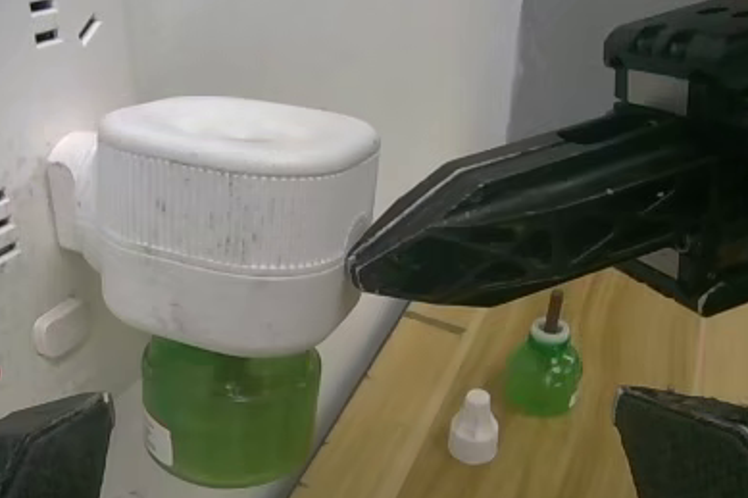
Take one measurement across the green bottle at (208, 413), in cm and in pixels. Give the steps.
Real span ≈ 4.1 cm
Edge pixels: (144, 409), (313, 422)
Span in the image = √((313 − 144)² + (422 − 409)²) = 169 px
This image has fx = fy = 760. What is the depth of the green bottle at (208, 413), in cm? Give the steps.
Depth = focal length × real span / span in the image = 760 × 4.1 / 169 = 18.4 cm
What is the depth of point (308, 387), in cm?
18.0
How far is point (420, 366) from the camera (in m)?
0.501
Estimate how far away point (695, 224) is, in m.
0.155
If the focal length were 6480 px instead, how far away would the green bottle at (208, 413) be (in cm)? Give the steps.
Depth = focal length × real span / span in the image = 6480 × 4.1 / 169 = 157.2 cm
